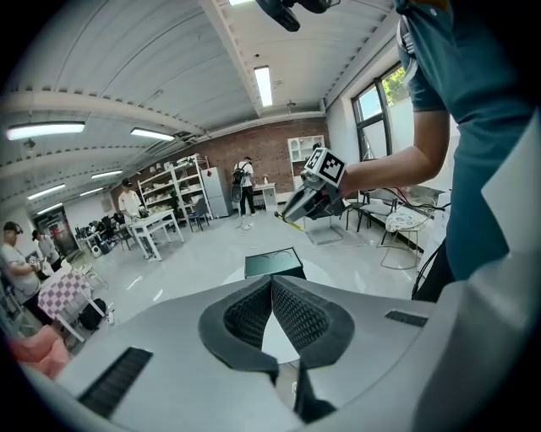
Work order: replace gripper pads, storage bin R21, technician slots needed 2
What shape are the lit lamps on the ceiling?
The ceiling lamps are long, narrow rectangles.

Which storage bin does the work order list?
Storage bin R21

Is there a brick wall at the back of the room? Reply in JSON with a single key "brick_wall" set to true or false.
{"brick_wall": true}

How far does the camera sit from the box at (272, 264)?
Roughly 56 centimeters.

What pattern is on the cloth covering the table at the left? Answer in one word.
Checkered

